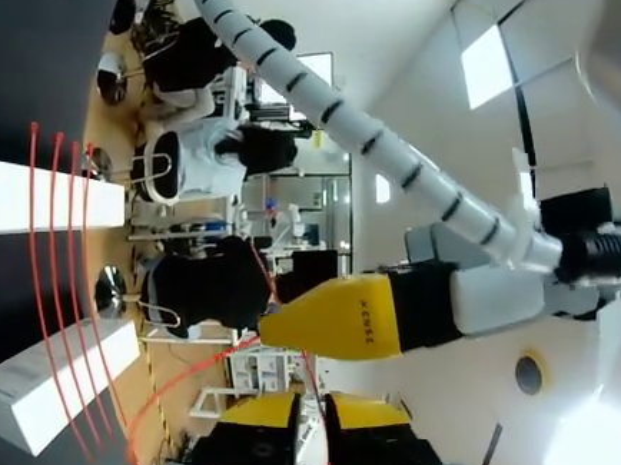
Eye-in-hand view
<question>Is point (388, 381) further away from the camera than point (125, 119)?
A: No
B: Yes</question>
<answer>B</answer>
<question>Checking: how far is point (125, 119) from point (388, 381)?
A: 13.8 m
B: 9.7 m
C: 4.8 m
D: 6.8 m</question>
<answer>C</answer>
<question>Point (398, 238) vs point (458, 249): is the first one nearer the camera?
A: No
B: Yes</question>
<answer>A</answer>
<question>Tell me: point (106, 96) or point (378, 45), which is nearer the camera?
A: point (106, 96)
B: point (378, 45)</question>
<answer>A</answer>
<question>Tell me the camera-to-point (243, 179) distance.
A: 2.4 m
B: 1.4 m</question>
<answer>B</answer>
